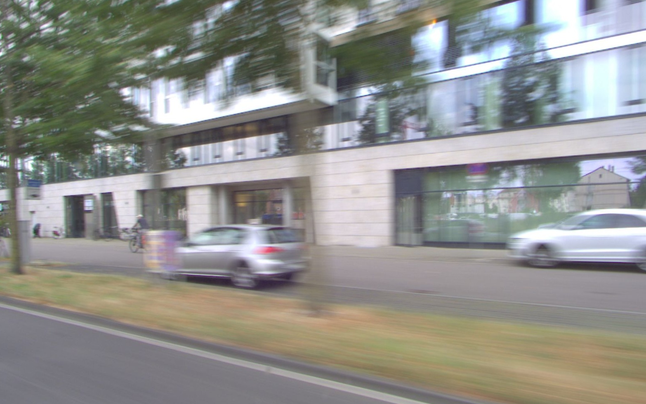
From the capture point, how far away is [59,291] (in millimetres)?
8131

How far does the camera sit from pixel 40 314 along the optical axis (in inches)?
278

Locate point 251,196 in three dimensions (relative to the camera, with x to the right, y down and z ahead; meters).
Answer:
(-5.20, -0.37, 29.78)

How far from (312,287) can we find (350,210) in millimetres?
14690

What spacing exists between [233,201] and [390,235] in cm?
1323

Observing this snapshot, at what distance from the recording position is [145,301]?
7155 millimetres

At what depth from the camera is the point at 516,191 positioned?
16774 mm

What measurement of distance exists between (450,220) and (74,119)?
14679 millimetres

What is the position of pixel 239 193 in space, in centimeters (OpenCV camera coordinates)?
(-597, -57, 2887)

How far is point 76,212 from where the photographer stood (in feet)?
120

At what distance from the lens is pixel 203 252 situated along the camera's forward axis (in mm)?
9775

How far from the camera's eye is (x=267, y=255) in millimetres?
8918

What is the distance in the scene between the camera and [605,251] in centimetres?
1066

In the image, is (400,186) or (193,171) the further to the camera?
(193,171)

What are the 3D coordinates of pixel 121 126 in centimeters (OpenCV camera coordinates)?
(-525, -188, 1074)

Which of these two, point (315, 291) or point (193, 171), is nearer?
point (315, 291)

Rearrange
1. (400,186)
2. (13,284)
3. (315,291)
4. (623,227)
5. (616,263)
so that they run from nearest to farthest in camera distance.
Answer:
1. (315,291)
2. (13,284)
3. (616,263)
4. (623,227)
5. (400,186)

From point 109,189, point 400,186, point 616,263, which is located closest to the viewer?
point 616,263

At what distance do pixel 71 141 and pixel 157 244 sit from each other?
20.5ft

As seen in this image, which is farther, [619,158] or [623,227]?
[619,158]

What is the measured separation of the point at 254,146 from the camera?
29862 millimetres

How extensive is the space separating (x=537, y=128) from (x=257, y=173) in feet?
48.3

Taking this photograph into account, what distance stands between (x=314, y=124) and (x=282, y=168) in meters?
17.1
